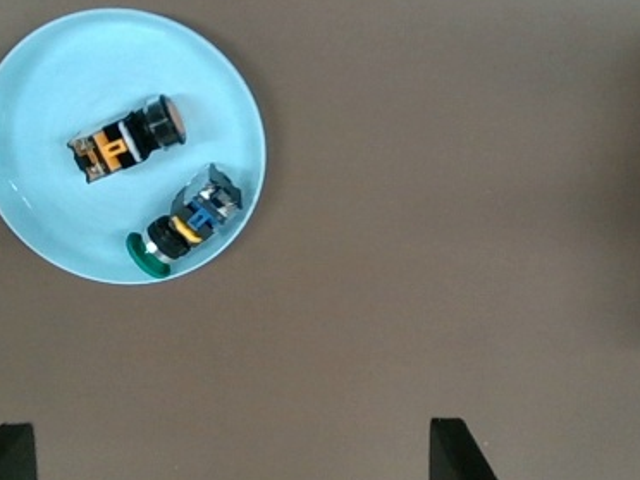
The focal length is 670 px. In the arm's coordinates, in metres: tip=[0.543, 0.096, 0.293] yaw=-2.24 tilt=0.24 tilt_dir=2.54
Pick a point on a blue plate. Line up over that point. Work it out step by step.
Blue plate: pixel (92, 66)
Spot straight below the gripper: (254, 138)
Error right in the image ≈ -0.103 m
Error up in the image ≈ 0.048 m
Image right, in the arm's axes = (cos(yaw), sin(yaw)) = (cos(-2.24), sin(-2.24)) = (-0.620, -0.784)
Image up, in the arm's axes = (-sin(yaw), cos(yaw)) = (0.784, -0.620)
Move = error right × image right + error up × image up = -0.103 × (-0.620, -0.784) + 0.048 × (0.784, -0.620) = (0.101, 0.051) m
Target = tip + move = (0.543, 0.096) + (0.101, 0.051) = (0.644, 0.147) m
Length of the move = √(0.101² + 0.051²) = 0.113 m
Lined up before the move (within 0.02 m)? 0.113 ≥ 0.02, so no
